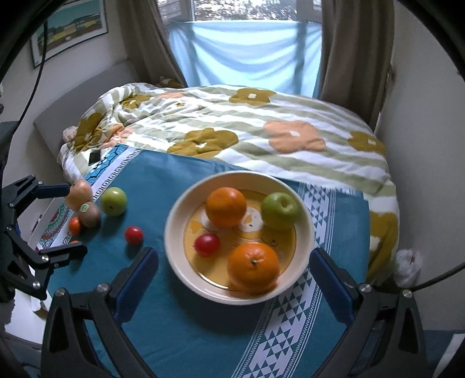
To grasp the little red fruit, what opening width is needed?
34 millimeters.
What does the green apple measure across?
52 millimeters.
Work out how far the flowery duvet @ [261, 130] is from the little red fruit @ [207, 245].
651 millimeters.
For the log: distance between the cream bowl @ [174, 256] and the brown kiwi @ [90, 214]?
205 millimeters.
